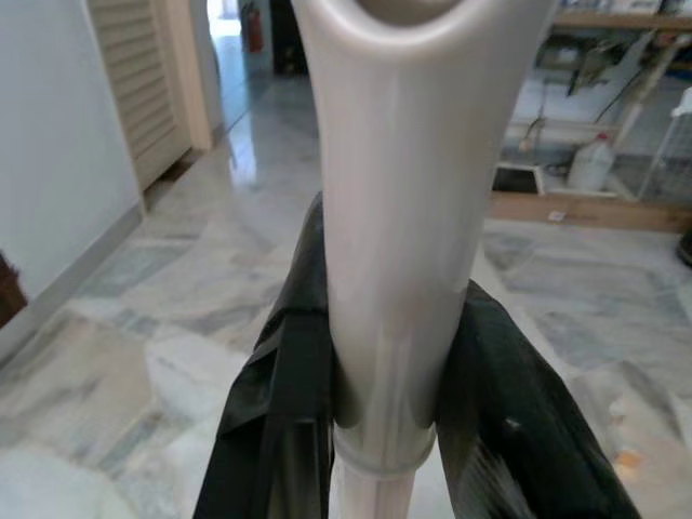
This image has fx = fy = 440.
- Camera-wise, the point at (406, 387) or the point at (620, 391), which is closer?
- the point at (406, 387)
- Which is closer to where the photo was taken from, the point at (108, 444) or the point at (515, 84)?
- the point at (515, 84)
- I want to know how far the point at (455, 497) is from the camera. [centimeters]
- 7.1 centimetres
- how far is it the point at (406, 387) to the point at (455, 497)
[centimeters]
- 1.9 centimetres
- Between the point at (620, 391) and the point at (375, 364), what's the distance (centimeters)?
- 115.5 centimetres
- Is the point at (265, 343) less than 3 centimetres away from where the picture was taken?
- nope
- Checking: how far is the point at (375, 364) from my camera right now (centimeters)?
- 6.9 centimetres
- Please give distance of the point at (108, 444) from the point at (265, 343). [centimeters]
- 99.5 centimetres
